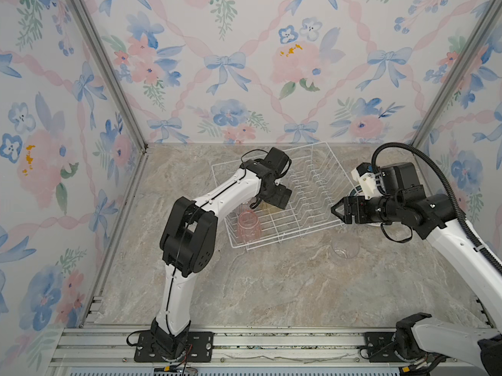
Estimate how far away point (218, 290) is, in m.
0.856
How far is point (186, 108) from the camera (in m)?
1.124
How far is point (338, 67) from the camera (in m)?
0.997
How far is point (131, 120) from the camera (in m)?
1.130
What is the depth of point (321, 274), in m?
0.884
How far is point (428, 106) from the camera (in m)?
1.113
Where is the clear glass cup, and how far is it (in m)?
(344, 251), 0.925 m
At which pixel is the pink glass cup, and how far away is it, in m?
(249, 229), 0.871 m
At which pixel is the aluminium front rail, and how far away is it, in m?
(240, 359), 0.742 m
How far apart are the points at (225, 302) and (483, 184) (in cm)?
87.6
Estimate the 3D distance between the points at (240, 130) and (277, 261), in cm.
57.2
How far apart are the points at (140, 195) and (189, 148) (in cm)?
28.5
